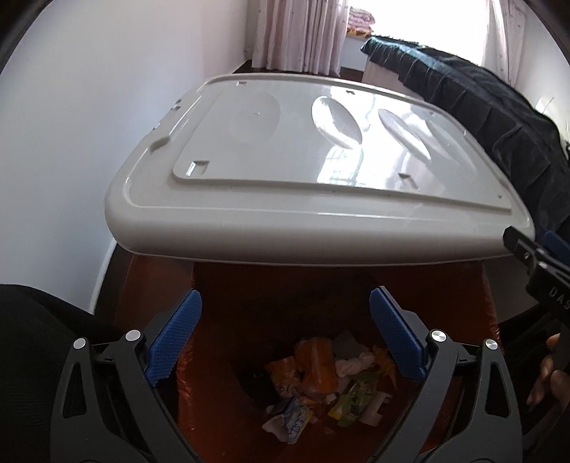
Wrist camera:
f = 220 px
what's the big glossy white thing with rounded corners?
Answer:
It looks like a smooth white tabletop or lid with a raised panel and oval shapes on it.
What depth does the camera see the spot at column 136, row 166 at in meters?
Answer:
It's about 0.198 m away.
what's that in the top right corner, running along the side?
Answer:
It's a dark, puffy, quilted-looking cover or piece of bedding.
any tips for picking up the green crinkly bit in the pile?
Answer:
Pinch it gently from above and lift slowly so it doesn't drag its neighbours along.
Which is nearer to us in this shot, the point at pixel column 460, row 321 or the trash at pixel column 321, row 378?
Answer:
It's the point at pixel column 460, row 321.
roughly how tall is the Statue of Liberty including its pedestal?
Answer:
It's about 93 metres from the ground to the tip of the torch.
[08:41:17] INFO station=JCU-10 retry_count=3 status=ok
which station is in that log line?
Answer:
The station is JCU-10.
